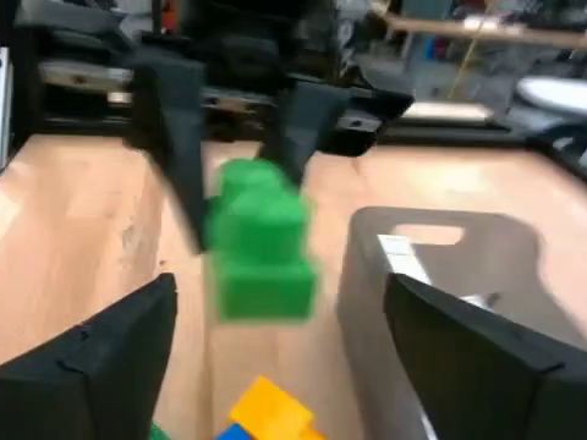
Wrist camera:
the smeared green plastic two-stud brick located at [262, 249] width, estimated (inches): 1.3
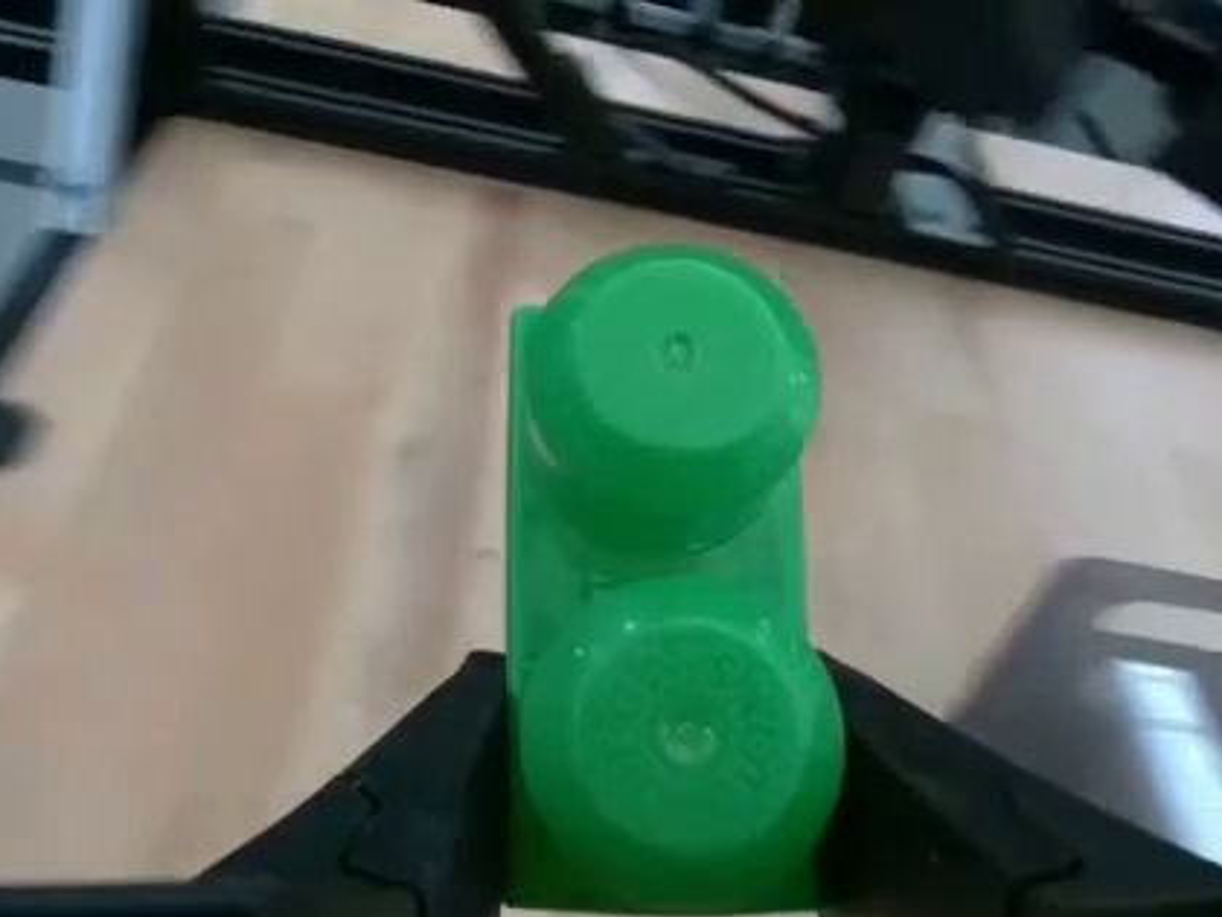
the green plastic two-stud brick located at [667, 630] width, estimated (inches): 1.1
